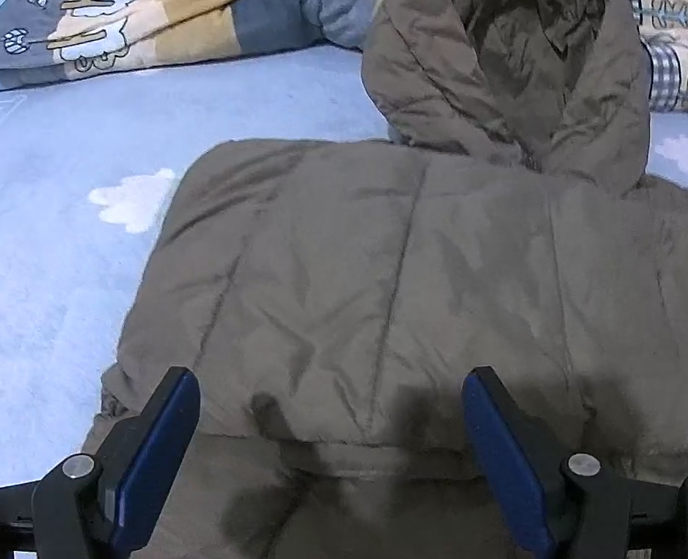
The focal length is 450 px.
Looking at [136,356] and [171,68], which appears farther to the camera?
[171,68]

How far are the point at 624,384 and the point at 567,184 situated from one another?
0.133 meters

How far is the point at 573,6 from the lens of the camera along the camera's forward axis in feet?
1.145

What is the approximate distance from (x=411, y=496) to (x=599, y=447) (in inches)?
3.04

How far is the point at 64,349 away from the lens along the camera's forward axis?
0.801 feet

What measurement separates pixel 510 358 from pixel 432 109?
220mm

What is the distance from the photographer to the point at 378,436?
0.153 metres

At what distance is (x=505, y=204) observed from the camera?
8.61 inches

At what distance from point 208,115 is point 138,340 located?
12.70 inches

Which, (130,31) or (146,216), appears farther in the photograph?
(130,31)

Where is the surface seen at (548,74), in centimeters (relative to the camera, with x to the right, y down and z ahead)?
(21.0, -20.5, 39.2)

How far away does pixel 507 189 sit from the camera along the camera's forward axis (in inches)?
8.93

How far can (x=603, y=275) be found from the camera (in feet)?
0.619

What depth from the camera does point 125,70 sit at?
0.523m

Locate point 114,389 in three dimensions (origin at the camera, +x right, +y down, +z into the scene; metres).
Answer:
(-0.107, 0.053, 0.188)

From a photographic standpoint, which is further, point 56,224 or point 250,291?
point 56,224

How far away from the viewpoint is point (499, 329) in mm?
168

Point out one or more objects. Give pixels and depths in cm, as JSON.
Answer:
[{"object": "rolled patchwork quilt", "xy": [130, 12], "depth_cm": 48.4}, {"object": "grey-brown quilted hooded coat", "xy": [446, 291], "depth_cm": 18.0}]
